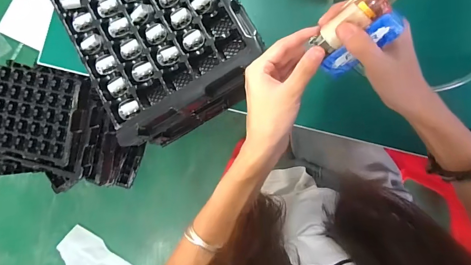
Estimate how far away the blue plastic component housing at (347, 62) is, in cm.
28.5
